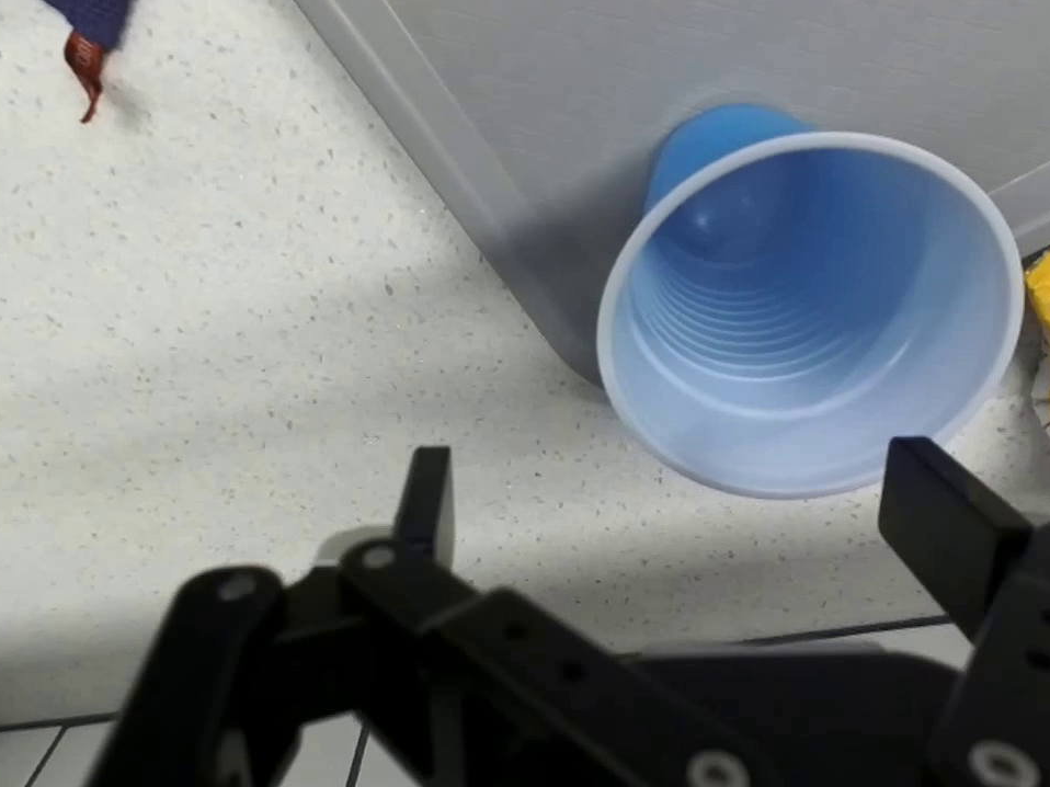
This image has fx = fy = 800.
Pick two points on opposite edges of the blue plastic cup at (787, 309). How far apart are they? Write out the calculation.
Physical size ~ 9.2 cm
Opposite edges: (613, 267), (1006, 363)
Size in the image = sqrt((1006 - 613)**2 + (363 - 267)**2) = 405 px
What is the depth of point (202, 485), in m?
0.380
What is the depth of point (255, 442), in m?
0.364
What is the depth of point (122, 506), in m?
0.390
